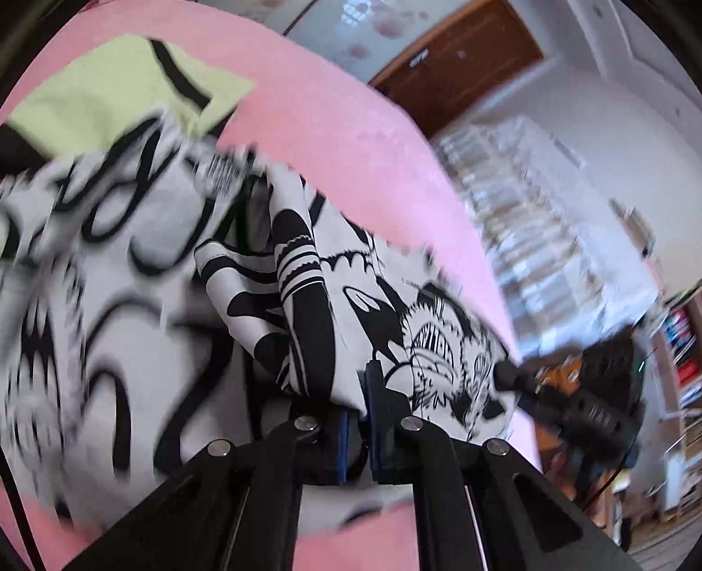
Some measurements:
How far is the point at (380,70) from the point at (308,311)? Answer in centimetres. about 204.1 cm
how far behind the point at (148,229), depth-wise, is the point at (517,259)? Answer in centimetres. about 90.2 cm
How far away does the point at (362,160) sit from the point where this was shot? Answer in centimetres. about 48.0 cm
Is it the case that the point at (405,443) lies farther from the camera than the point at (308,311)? no
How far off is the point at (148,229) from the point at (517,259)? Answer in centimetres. about 124.2 cm
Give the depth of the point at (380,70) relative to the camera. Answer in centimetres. about 148.1 cm
